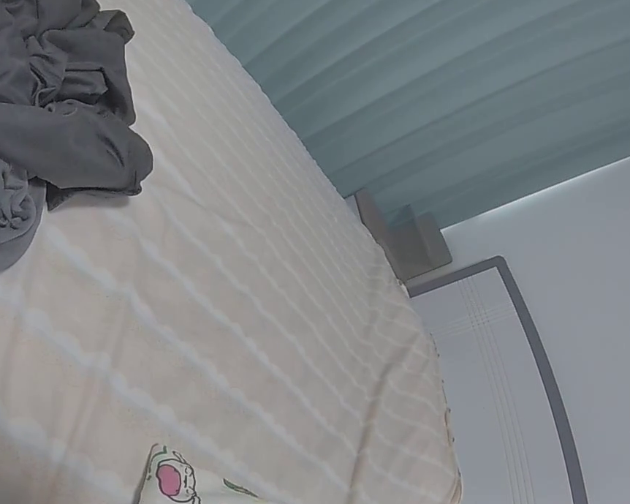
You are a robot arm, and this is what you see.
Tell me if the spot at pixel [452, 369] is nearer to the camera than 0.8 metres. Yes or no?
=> No.
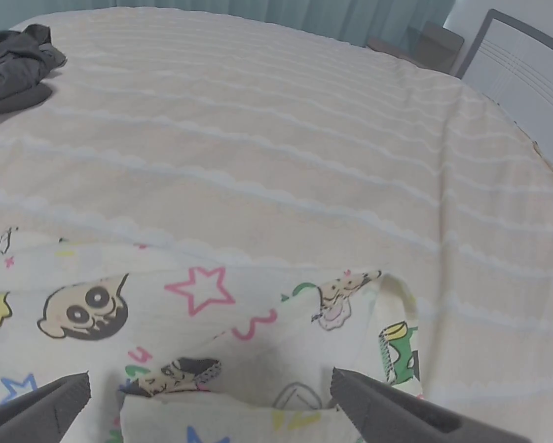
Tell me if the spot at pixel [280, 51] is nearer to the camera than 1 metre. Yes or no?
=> Yes.
